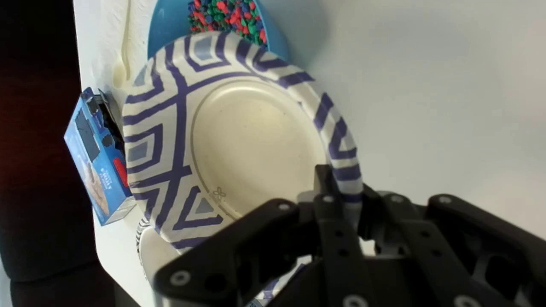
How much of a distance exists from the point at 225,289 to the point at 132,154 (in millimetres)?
138

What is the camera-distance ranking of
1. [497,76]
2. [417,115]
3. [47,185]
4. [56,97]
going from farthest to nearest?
[47,185], [56,97], [417,115], [497,76]

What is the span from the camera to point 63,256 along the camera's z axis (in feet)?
3.966

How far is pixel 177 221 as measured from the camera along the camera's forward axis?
0.209m

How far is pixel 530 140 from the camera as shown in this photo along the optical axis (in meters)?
0.204

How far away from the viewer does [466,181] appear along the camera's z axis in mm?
232

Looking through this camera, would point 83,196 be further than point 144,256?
Yes

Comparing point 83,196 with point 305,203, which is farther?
point 83,196

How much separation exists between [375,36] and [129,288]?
0.685 metres

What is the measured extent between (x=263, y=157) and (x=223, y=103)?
4.3 centimetres

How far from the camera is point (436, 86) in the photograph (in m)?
0.232

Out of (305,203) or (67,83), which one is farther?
(67,83)

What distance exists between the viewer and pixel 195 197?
0.218m

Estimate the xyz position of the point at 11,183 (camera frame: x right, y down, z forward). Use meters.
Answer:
(-0.882, 0.094, 1.048)

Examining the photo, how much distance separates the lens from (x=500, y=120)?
212 millimetres

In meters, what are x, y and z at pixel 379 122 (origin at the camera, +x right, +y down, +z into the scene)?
(0.087, -0.028, 0.263)

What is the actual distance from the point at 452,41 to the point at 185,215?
0.221 metres

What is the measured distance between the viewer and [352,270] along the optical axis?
80mm

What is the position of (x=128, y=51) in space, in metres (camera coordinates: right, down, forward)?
(-0.227, -0.160, 0.484)

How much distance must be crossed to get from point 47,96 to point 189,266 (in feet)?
3.935

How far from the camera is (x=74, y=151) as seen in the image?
0.593 m

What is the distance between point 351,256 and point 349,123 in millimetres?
206

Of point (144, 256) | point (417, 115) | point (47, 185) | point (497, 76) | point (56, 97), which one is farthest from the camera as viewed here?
point (47, 185)
